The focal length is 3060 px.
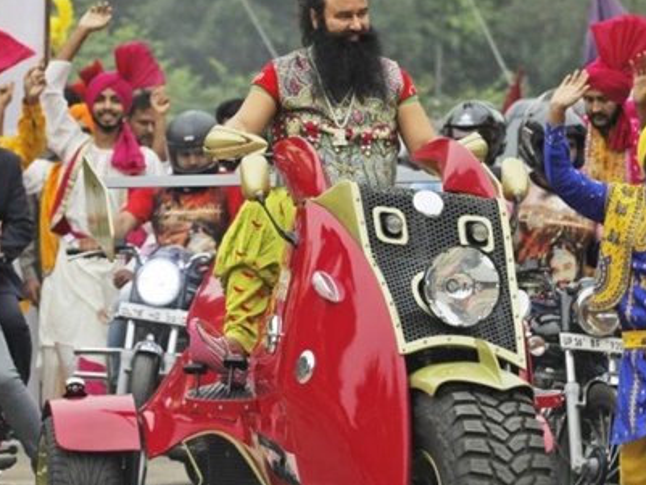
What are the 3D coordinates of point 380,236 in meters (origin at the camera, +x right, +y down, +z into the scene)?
(0.16, -0.02, 8.68)

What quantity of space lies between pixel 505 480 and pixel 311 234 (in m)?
1.08

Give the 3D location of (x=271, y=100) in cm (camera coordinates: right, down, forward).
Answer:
(-17, -46, 988)

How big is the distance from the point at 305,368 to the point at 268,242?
1.06 meters

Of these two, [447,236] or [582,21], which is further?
[582,21]

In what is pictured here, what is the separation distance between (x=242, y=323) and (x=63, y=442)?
0.82 metres

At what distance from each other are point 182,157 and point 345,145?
4.89 metres

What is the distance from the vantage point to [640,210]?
10604 mm

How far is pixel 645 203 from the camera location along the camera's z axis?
10.6 meters

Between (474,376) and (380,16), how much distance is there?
31862 millimetres

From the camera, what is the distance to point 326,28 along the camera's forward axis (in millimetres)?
9885

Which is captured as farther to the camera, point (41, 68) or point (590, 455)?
point (41, 68)

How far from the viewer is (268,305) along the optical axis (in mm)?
9675

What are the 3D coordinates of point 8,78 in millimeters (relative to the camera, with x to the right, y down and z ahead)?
(-1788, -935, 17466)

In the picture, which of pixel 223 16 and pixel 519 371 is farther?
pixel 223 16

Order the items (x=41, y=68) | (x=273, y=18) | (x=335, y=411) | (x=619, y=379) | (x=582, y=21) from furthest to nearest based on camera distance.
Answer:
(x=582, y=21) > (x=273, y=18) > (x=41, y=68) > (x=619, y=379) > (x=335, y=411)

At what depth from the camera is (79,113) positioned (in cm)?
1765

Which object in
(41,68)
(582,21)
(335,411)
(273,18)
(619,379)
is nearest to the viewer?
(335,411)

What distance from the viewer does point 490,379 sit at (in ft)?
27.7

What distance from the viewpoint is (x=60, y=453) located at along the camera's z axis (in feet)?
33.3

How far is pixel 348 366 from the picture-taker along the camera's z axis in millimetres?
8515

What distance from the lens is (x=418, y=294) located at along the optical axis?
28.1 ft

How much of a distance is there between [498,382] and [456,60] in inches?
1358
